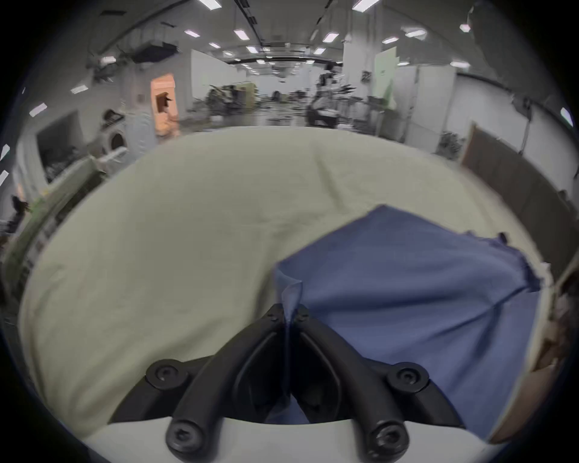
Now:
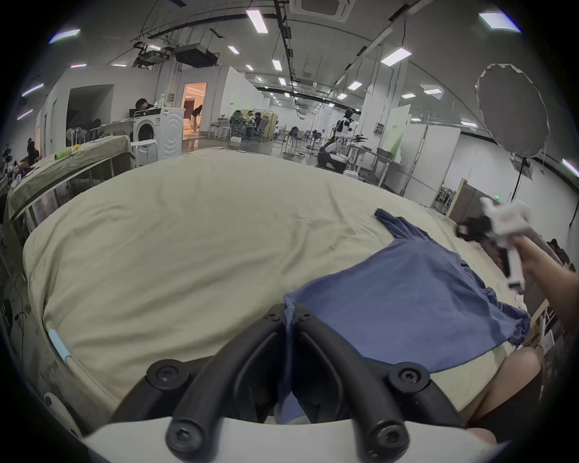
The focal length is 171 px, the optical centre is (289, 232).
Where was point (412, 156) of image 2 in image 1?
[407, 101]
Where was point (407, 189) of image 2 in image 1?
[408, 135]
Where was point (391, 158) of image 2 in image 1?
[385, 105]
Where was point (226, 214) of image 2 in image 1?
[151, 243]
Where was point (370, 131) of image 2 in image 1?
[357, 80]
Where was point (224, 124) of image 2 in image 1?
[200, 107]
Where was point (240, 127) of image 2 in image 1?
[218, 105]
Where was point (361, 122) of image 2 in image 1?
[345, 73]
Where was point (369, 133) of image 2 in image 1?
[356, 82]
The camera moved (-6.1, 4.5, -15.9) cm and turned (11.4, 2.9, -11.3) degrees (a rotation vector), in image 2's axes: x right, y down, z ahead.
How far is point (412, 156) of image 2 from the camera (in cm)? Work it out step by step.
Same point in image 1: (407, 101)
Lens distortion: too large to triangulate
Depth by eye ≈ 286.0 cm
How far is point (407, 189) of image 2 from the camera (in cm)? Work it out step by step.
Same point in image 1: (408, 135)
Lens distortion: too large to triangulate
Depth by eye ≈ 302.0 cm
